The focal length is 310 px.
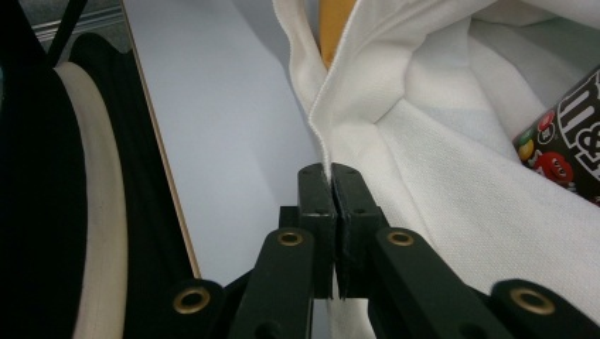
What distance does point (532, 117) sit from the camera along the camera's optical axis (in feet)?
0.543

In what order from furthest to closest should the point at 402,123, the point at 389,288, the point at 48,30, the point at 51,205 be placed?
the point at 48,30, the point at 51,205, the point at 402,123, the point at 389,288

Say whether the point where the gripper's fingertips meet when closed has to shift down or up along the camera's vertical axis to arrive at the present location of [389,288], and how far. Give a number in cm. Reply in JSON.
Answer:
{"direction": "down", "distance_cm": 1.7}

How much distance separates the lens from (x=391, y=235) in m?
0.071

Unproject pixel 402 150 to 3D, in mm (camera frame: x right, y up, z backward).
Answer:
(44, 8, -133)

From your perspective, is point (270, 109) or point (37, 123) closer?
point (270, 109)

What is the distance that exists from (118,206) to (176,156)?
9.4cm

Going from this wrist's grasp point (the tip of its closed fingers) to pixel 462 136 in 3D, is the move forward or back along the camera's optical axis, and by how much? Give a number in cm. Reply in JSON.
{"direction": "forward", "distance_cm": 2.2}

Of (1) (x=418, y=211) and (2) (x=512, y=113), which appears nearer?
(1) (x=418, y=211)

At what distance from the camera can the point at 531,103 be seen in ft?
0.559

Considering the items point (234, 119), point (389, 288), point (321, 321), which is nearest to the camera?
point (389, 288)

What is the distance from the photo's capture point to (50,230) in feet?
0.613

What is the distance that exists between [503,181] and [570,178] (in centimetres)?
2.4

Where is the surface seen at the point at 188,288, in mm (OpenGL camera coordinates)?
(-20, -22, -57)

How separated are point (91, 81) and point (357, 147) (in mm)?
268

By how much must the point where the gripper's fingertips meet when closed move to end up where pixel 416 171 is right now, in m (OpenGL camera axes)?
(0.038, 0.005, -0.011)

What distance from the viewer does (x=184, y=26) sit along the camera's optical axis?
7.77 inches

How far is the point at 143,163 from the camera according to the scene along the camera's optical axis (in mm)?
239

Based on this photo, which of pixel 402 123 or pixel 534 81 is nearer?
pixel 402 123

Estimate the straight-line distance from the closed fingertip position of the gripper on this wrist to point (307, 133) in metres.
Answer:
0.054

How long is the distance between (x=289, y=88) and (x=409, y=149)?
0.257ft

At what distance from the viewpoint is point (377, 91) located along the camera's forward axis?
134 millimetres

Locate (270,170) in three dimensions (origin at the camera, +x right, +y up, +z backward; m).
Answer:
(-0.014, -0.001, -0.148)

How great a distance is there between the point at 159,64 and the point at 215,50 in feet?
0.112

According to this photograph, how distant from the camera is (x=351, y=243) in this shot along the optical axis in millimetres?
77

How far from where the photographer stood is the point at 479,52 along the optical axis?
189mm

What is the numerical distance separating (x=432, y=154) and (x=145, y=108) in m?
0.247
